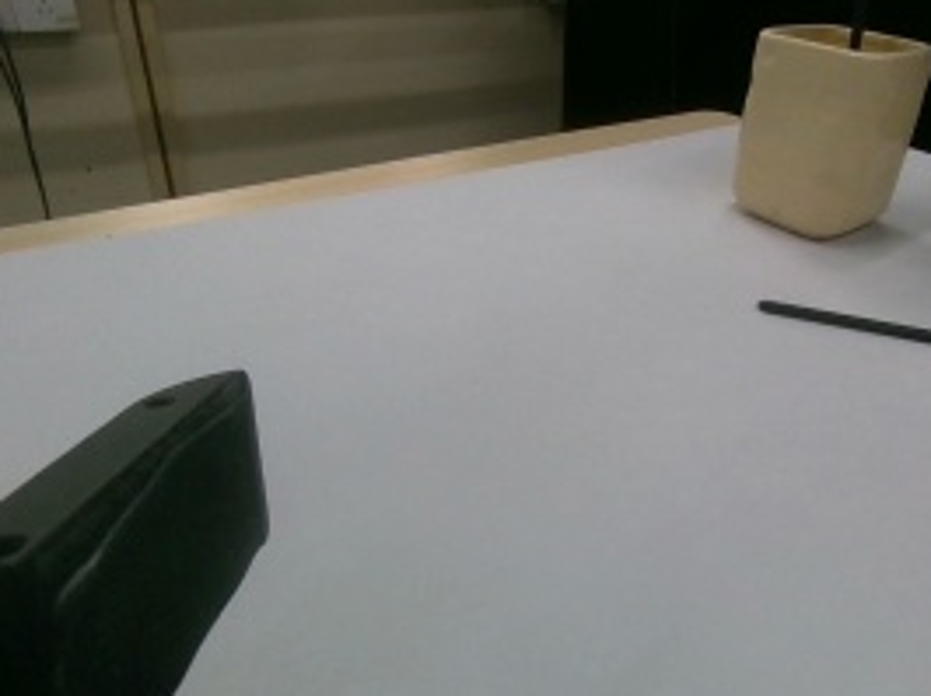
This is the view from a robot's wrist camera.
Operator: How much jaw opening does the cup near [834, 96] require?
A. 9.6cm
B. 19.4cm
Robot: A
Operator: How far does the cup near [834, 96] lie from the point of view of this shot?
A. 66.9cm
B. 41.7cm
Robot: B
